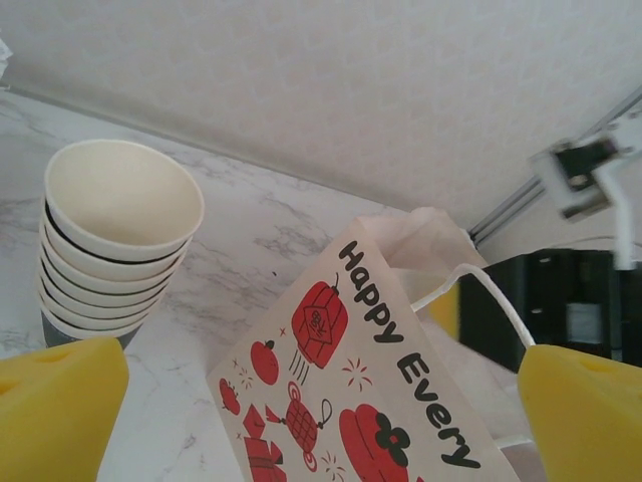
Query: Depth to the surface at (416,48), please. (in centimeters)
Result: roughly 57.5 centimetres
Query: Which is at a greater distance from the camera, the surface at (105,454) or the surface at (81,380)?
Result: the surface at (105,454)
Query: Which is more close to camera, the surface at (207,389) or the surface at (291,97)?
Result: the surface at (207,389)
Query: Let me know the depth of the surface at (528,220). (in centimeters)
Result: roughly 88.6 centimetres
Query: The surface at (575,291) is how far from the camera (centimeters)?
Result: roughly 18.5 centimetres
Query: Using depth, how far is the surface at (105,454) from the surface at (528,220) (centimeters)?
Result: roughly 88.8 centimetres
